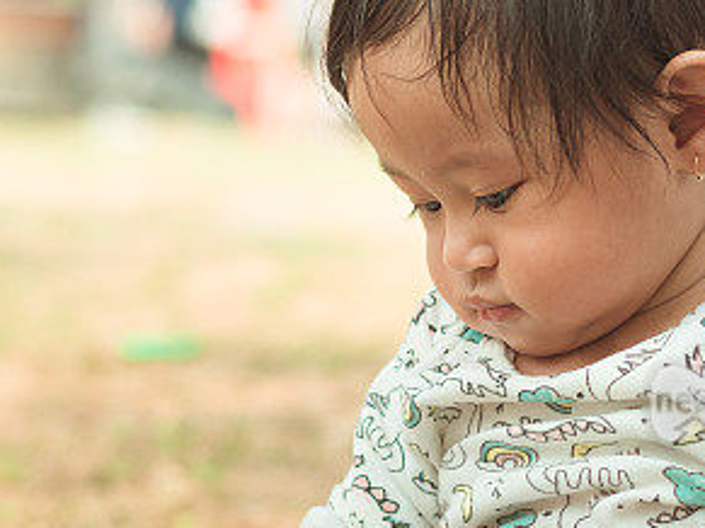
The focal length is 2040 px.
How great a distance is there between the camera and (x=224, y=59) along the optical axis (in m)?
16.7

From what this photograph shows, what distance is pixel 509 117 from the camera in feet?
5.53

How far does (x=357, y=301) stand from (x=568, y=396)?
4.67m

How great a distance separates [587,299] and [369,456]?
320mm

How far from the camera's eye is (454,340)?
192 centimetres

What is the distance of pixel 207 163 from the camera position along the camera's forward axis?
1248 cm

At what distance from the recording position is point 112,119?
16135 mm

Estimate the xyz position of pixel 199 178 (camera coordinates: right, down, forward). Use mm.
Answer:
(-849, -477, 11379)

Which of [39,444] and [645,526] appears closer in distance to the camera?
[645,526]

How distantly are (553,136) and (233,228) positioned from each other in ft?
22.8

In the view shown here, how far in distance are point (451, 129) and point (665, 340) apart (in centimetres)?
27

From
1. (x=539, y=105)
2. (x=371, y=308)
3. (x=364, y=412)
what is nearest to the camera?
(x=539, y=105)

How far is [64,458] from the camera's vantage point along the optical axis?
4.13 metres

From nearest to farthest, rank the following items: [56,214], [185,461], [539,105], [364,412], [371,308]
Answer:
1. [539,105]
2. [364,412]
3. [185,461]
4. [371,308]
5. [56,214]

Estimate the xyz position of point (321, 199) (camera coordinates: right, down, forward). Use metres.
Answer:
(-0.16, -0.32, 10.18)

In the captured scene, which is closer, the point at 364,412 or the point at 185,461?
the point at 364,412

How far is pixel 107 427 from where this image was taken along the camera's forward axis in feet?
14.6

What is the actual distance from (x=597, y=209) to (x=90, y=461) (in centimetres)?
252

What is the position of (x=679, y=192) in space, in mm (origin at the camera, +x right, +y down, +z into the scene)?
(277, -60, 1770)

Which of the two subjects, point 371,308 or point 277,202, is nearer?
point 371,308

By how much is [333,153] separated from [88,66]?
497 cm

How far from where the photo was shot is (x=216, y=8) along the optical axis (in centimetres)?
1652

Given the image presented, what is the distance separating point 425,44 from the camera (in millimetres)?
1700
